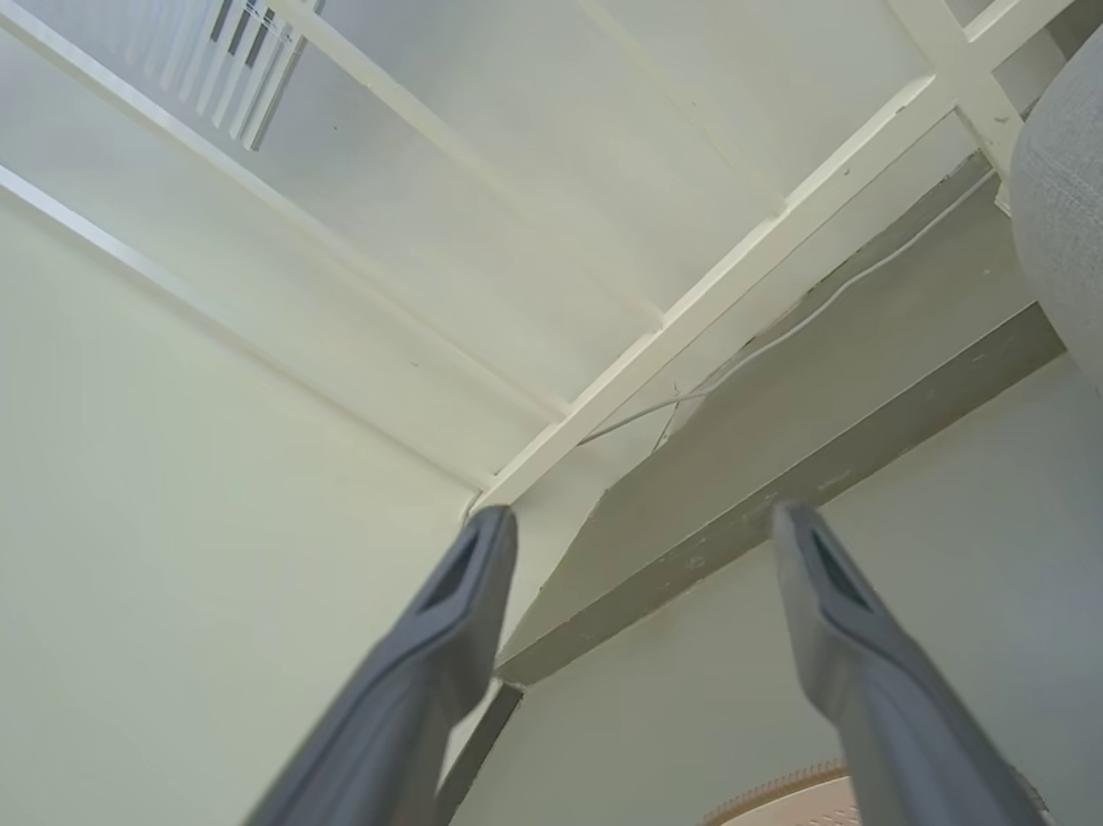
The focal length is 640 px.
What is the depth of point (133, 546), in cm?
80.3
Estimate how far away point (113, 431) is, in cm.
78.8
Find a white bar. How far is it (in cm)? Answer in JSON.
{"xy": [710, 301], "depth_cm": 73.9}
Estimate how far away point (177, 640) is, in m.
0.832
